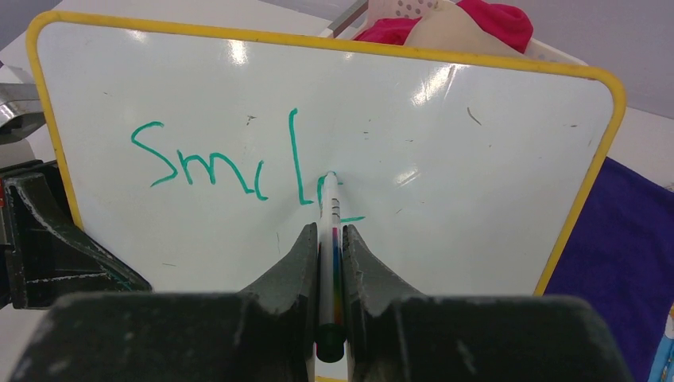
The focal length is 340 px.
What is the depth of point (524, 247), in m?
0.228
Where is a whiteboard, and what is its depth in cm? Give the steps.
Pixel: (462, 138)
Opposite edges: (55, 145), (584, 199)
Size in the image = sqrt((584 - 55)**2 + (199 - 145)**2) = 532 px
Real size ~ 34.1 cm
Distance = focal length * real size / size in the image = 340 * 34.1 / 532 = 21.8 cm
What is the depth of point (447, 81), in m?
0.190
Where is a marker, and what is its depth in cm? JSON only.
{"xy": [331, 333], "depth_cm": 9.1}
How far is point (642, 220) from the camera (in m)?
0.388
